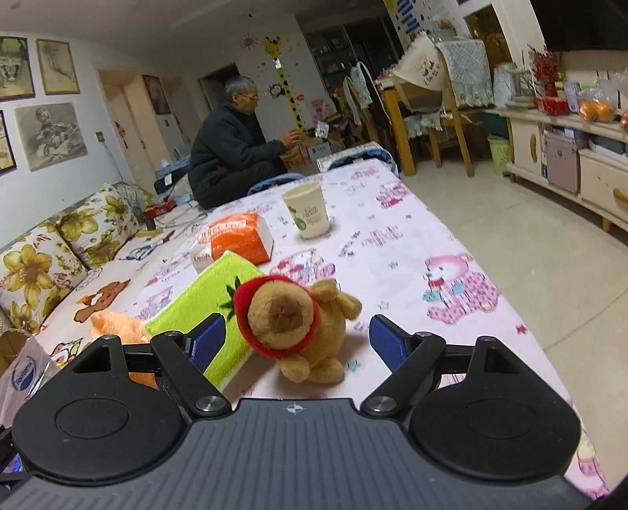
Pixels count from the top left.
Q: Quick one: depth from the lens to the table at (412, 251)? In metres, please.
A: about 0.32m
